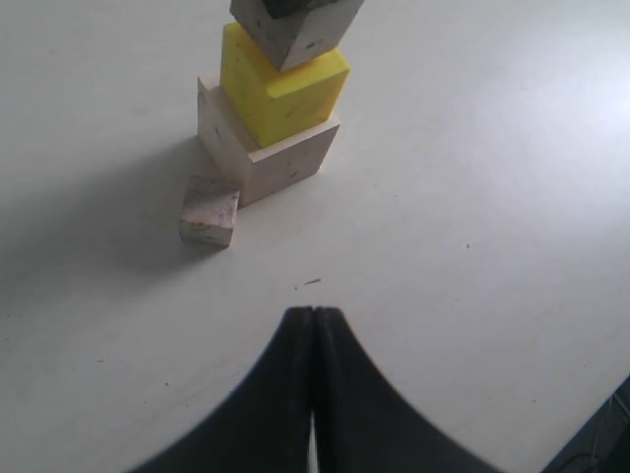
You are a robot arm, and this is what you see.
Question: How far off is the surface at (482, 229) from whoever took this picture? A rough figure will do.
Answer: About 18 inches from the camera.

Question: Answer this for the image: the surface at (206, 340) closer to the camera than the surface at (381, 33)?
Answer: yes

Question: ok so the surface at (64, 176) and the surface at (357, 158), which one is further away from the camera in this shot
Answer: Probably the surface at (357, 158).

